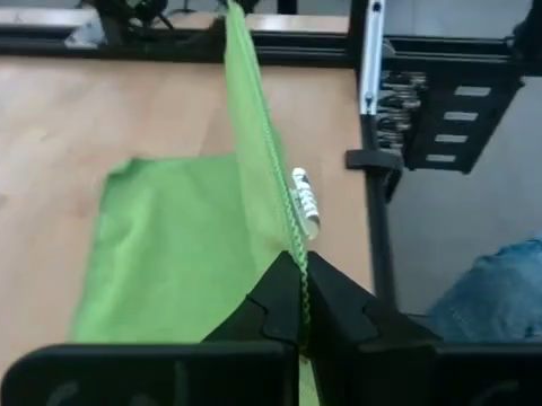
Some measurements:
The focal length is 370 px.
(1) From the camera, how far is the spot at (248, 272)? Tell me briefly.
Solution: I'd estimate 0.32m.
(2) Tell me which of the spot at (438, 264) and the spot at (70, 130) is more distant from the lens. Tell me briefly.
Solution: That's the spot at (438, 264).
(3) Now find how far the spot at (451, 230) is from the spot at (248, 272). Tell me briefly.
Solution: Straight line: 1.26m.
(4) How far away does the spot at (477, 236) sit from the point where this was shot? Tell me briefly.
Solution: The spot at (477, 236) sits about 1.36m away.
